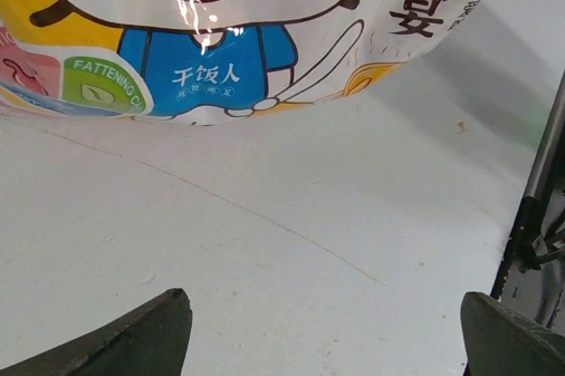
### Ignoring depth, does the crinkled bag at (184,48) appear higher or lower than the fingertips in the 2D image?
higher

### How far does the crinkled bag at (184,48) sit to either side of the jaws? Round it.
left 5 cm

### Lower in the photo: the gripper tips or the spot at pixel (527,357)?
the spot at pixel (527,357)

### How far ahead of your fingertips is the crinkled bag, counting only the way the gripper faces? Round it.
8 cm

